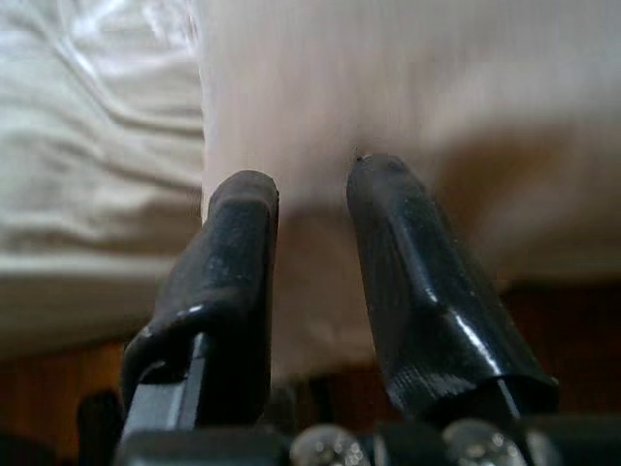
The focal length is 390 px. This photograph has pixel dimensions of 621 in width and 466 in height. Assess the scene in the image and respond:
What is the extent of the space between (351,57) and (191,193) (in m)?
0.164

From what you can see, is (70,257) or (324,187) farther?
(70,257)

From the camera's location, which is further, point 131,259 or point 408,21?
point 131,259

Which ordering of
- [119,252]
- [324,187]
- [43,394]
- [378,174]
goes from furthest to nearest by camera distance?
[43,394] → [119,252] → [324,187] → [378,174]

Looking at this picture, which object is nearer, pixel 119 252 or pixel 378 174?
pixel 378 174

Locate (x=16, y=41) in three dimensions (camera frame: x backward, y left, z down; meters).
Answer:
(-0.292, 0.215, -0.139)

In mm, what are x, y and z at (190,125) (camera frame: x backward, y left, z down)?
(-245, 72, -64)

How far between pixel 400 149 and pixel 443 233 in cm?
4.4

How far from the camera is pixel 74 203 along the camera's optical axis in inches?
9.93

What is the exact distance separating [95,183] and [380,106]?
8.52 inches

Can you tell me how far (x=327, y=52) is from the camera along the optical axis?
99mm

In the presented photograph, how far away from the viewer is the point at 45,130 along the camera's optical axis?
0.267m

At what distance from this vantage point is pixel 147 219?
0.801 ft

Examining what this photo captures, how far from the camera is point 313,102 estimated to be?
10.4 cm

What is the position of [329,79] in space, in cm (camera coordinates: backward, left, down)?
(-10.0, -0.6, -3.8)

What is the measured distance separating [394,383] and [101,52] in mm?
301

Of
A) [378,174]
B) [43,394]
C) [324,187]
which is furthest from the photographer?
[43,394]

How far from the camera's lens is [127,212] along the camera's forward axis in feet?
0.806

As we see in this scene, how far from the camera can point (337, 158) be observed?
4.17 inches

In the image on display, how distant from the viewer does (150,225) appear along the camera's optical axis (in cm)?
24.5

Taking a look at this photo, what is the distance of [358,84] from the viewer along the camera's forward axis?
0.099 m

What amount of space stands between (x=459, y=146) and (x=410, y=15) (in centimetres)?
3.3
